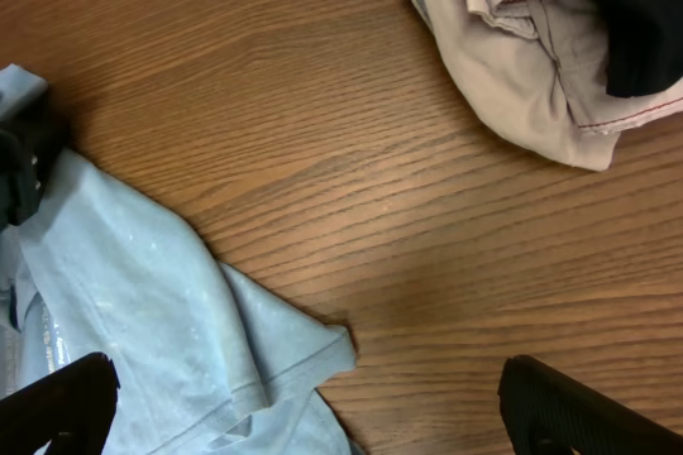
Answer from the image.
For alignment with the beige garment at [514, 76], what lateral step should the arm take? [millimeters] Answer in a sentence. -> That's 108 mm right.
Could you work out how far sideways the hand needs to shift to line up with the black garment at [653, 46]? [millimeters] Tell me briefly. -> Looks like 133 mm right.
In the gripper's own coordinates, how far up or down is the beige garment at [514, 76] from its approach axis? [millimeters] Tell me briefly. -> Should be 54 mm up.
What forward advance puts the fingertips level with the beige garment at [514, 76]? [millimeters] Tell me briefly. -> Something like 157 mm.
How far does the TCP still need to travel forward to reach the level of the black garment at [653, 46]? [millimeters] Tell me briefly. -> Still 100 mm.
